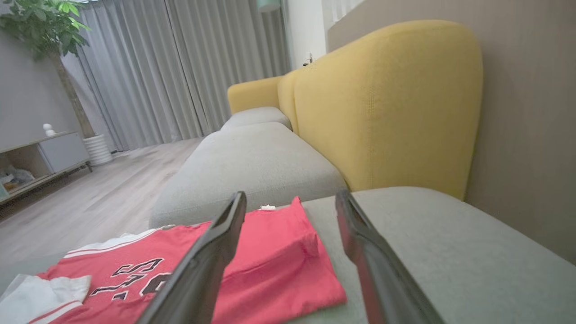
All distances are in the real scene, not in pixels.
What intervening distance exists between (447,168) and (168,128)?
376.3cm

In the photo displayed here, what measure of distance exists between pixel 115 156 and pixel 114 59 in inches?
53.72

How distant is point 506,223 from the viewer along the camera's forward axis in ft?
1.723

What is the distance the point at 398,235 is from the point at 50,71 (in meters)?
3.918

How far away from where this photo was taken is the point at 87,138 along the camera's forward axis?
2.638 m

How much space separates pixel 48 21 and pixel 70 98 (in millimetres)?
810

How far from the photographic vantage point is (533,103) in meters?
0.427

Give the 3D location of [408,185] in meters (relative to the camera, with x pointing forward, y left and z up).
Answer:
(0.562, -0.307, -0.013)

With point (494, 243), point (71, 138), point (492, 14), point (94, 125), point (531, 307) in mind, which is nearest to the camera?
point (531, 307)

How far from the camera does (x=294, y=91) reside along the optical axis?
1.493 m

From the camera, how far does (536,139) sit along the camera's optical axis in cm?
43.4

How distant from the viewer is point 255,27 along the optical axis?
309.4cm

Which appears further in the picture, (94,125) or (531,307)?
(94,125)

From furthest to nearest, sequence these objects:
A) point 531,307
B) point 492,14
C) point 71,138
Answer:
point 71,138 → point 492,14 → point 531,307

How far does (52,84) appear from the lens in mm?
2474

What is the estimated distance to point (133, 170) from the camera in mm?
2287

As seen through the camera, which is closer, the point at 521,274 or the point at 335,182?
the point at 521,274

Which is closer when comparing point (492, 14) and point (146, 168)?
point (492, 14)

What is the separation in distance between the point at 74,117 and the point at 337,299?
3833 millimetres

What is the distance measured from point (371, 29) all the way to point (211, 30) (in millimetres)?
2887

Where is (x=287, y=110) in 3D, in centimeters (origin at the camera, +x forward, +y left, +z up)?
(188.1, 0.8, 59.2)

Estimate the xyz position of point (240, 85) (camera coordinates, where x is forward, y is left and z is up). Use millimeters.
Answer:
(2725, 589, 1171)

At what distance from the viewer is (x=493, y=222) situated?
0.315 m
